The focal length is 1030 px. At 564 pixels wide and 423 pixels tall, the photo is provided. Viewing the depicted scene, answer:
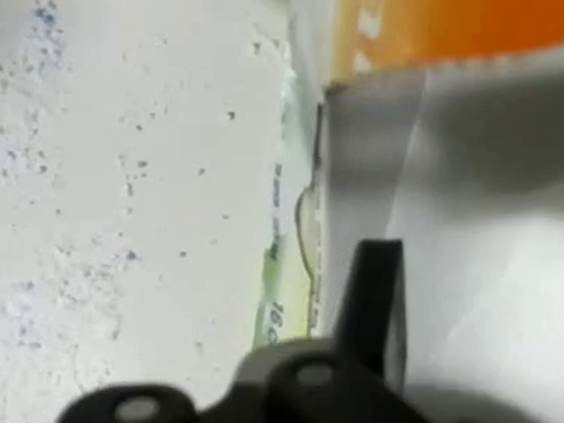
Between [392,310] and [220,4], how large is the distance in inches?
4.01

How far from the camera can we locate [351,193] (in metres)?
0.219

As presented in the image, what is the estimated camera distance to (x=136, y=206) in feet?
0.759

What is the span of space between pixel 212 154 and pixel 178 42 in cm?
2.5

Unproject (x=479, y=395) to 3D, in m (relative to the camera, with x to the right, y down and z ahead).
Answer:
(0.045, 0.042, 0.234)

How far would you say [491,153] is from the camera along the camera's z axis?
0.216 m

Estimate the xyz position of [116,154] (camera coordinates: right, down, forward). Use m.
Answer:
(-0.034, -0.012, 0.227)

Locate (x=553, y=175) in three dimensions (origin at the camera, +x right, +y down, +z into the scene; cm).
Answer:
(5.9, -0.8, 21.7)

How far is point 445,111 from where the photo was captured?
0.212 m

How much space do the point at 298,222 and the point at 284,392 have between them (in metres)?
0.118

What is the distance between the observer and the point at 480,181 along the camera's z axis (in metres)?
0.218

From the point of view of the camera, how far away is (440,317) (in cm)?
23.0

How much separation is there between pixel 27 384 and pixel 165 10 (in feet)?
0.295

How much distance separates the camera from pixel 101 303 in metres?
0.239

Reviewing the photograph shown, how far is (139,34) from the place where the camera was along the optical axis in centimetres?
21.8

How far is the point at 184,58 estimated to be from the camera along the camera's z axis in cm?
22.0
